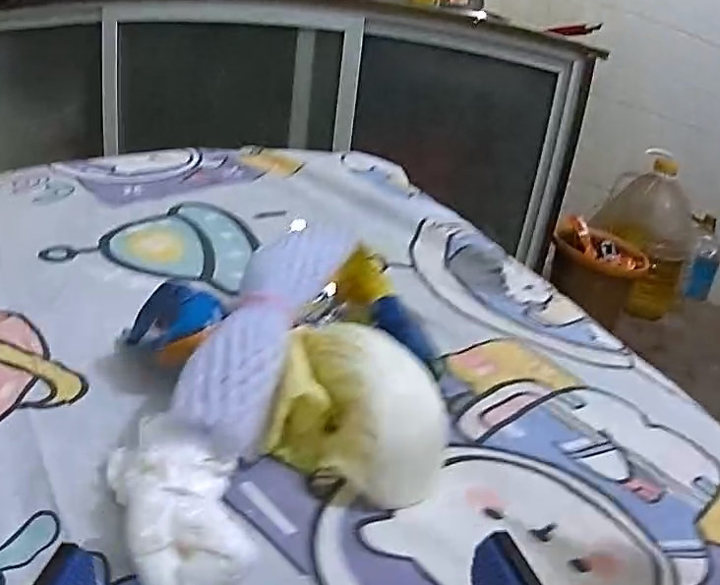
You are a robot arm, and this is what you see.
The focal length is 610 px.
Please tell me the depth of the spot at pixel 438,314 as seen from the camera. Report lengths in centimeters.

42.9 cm

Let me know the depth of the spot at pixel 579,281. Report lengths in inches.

56.5 in

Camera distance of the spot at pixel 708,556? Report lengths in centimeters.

25.8 cm

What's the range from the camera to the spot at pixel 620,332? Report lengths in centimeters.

165.4 cm

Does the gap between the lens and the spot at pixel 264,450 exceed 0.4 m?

No

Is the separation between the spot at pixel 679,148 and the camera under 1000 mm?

No

